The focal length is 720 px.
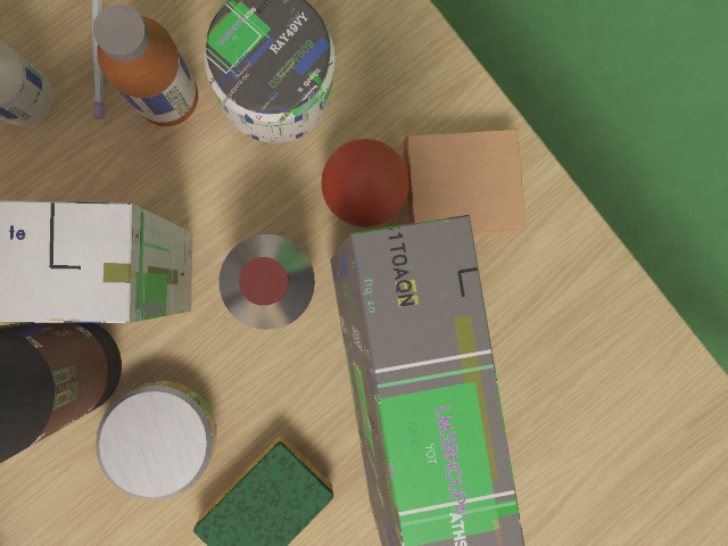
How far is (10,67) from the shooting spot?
0.490m

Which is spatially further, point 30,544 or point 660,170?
point 660,170

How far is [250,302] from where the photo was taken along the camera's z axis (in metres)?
0.443

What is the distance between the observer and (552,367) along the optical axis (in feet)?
1.936

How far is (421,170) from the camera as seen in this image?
56.0 centimetres

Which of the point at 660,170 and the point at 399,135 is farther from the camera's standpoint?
the point at 660,170

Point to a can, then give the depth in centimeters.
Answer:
(156, 440), 53.0 centimeters

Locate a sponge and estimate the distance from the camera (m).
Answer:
(266, 501), 0.539 m

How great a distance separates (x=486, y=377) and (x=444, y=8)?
85.7 centimetres

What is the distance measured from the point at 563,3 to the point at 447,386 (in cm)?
61.3

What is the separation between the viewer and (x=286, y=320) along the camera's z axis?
1.572 ft

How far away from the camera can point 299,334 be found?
0.575 metres

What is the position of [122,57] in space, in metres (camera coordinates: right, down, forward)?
(-0.144, -0.129, 0.432)

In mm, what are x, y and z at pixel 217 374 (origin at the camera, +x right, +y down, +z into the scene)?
(-115, 80, 569)

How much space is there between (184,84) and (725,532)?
55.8cm

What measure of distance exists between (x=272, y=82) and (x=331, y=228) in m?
0.139

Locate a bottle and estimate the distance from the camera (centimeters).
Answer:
(266,281), 44.4 centimeters

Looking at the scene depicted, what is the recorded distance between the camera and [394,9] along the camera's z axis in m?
0.586

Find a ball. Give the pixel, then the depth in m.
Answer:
(365, 182), 0.515 m

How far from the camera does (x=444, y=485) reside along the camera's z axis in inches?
12.03

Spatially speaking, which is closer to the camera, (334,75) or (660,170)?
(334,75)
